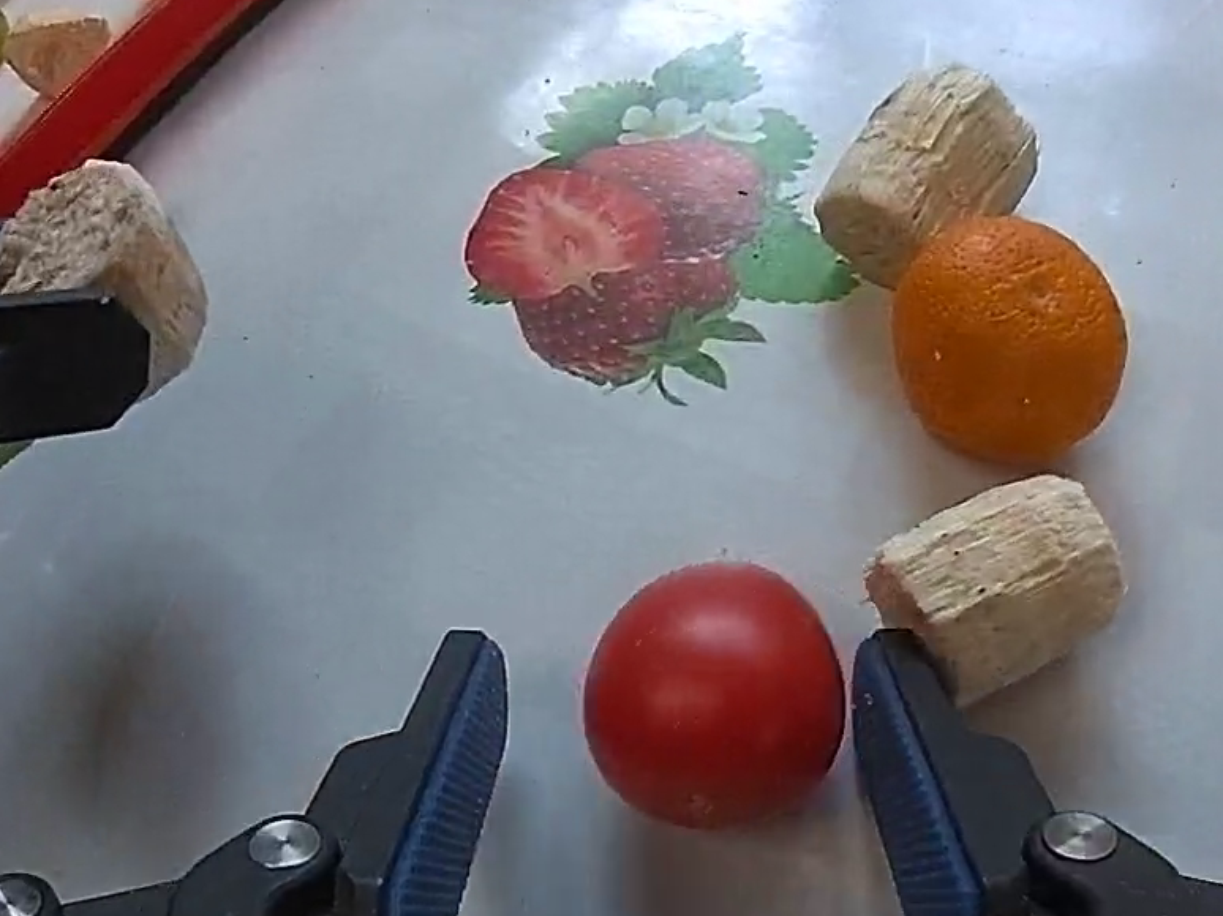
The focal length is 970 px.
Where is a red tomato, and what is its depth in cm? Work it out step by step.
Position in the image: (713, 690)
Edges: (583, 697), (846, 697)
Size in the image = 846 - 583 = 263 px
Actual size ~ 3.0 cm
Depth = focal length * actual size / size in the image = 970 * 3.0 / 263 = 11.1 cm
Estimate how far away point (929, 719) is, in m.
0.095
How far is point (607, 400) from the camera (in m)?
0.158
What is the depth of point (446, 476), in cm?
15.4
